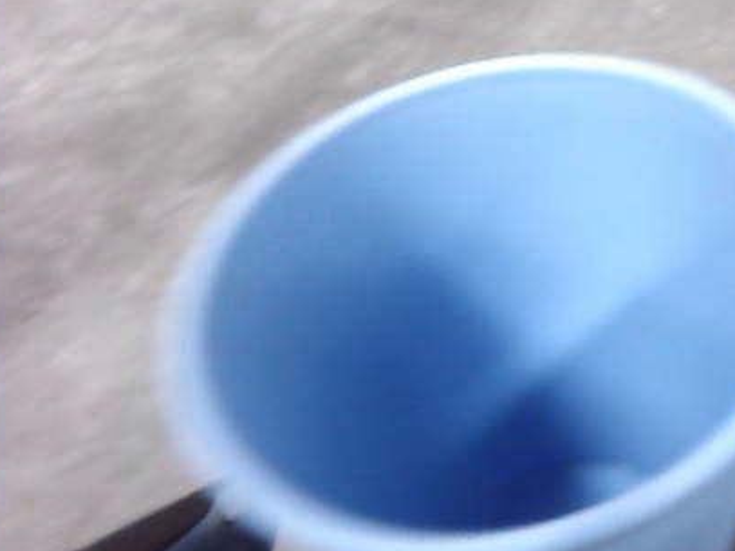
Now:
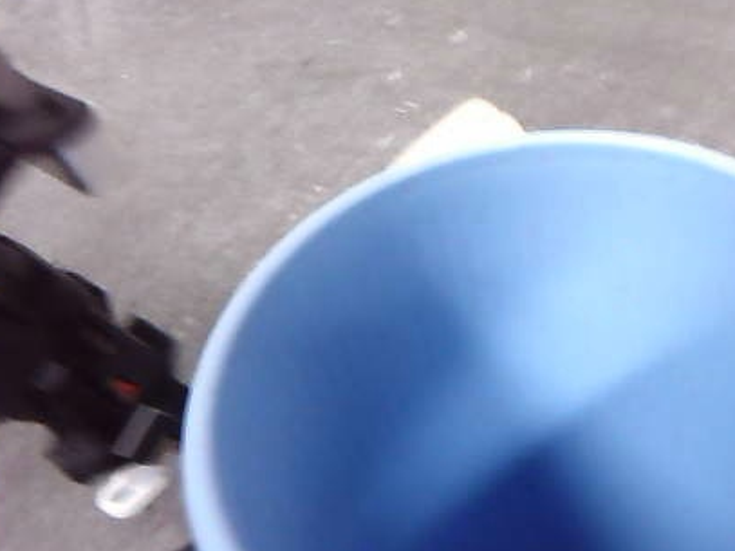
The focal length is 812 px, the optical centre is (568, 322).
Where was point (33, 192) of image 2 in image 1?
out of view
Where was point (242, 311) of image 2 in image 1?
moved
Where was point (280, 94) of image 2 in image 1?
out of view
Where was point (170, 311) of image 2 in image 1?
out of view
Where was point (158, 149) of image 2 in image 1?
out of view
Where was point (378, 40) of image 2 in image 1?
out of view
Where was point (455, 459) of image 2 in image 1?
moved
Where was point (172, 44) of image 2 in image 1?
out of view
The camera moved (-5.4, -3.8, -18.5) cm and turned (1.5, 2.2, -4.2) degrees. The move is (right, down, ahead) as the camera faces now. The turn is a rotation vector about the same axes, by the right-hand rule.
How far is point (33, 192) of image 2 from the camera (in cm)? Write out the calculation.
Same point in image 1: out of view, so can't triangulate
Estimated depth: about 54.5 cm
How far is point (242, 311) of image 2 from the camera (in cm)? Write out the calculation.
Same point in image 1: it moved, so can't triangulate
Estimated depth: about 8.9 cm
